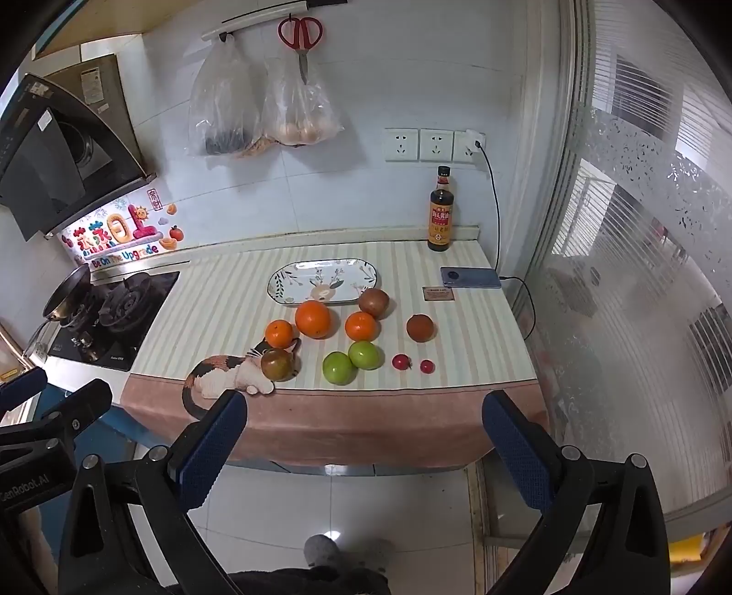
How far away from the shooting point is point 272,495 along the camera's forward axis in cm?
98.0

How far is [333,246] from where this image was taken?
85.7 centimetres

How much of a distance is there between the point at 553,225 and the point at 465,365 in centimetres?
42.5

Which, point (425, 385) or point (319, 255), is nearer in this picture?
point (425, 385)

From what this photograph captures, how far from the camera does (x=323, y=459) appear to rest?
1.814ft

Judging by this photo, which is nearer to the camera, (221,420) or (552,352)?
(221,420)

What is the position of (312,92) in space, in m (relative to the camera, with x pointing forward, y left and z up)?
(0.479, 0.111, 0.435)

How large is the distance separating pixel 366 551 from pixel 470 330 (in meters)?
0.994

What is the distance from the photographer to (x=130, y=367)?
1.849 feet

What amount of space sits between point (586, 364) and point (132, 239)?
4.806ft

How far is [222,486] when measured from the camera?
993 millimetres

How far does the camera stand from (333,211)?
79.9 cm

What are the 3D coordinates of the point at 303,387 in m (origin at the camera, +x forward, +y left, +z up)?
(0.528, 0.122, -0.175)

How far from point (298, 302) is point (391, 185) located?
0.401 m

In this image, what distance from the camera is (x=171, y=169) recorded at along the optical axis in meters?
0.642

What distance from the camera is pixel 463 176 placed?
70.7 centimetres

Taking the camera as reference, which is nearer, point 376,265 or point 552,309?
point 552,309
